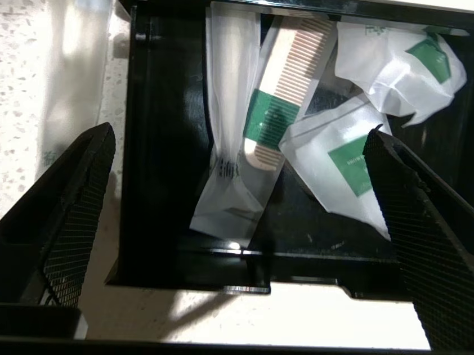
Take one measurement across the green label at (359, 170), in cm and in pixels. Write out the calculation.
Real size ≈ 2.7 cm
Opposite edges: (346, 143), (369, 190)
Apparent size = √((369 - 346)² + (190 - 143)²) = 52 px
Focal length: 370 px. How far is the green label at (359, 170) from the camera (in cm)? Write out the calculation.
Distance from the camera = focal length × real size / apparent size = 370 × 2.7 / 52 = 19.2 cm
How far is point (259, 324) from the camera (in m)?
0.24
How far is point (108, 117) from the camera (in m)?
0.22
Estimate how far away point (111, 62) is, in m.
0.22
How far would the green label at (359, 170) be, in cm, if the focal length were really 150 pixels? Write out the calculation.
Distance from the camera = focal length × real size / apparent size = 150 × 2.7 / 52 = 7.8 cm
